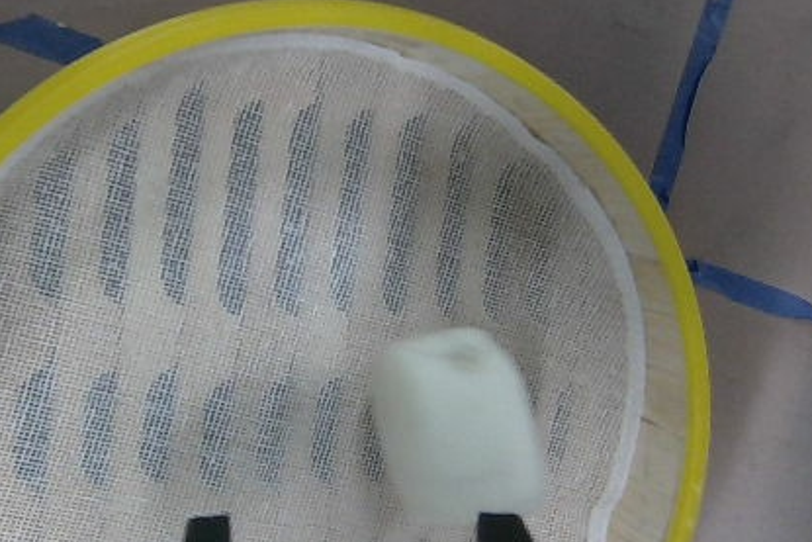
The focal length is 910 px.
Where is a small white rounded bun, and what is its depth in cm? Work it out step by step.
Position in the image: (458, 435)
Endpoints: (380, 445), (531, 411)
Span in the image = √((531 - 380)² + (445 - 411)²) = 155 px
Actual span ≈ 3.5 cm
Distance = focal length · actual span / span in the image = 910 · 3.5 / 155 = 20.5 cm
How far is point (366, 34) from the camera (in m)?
0.216
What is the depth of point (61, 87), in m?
0.194
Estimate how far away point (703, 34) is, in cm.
30.4
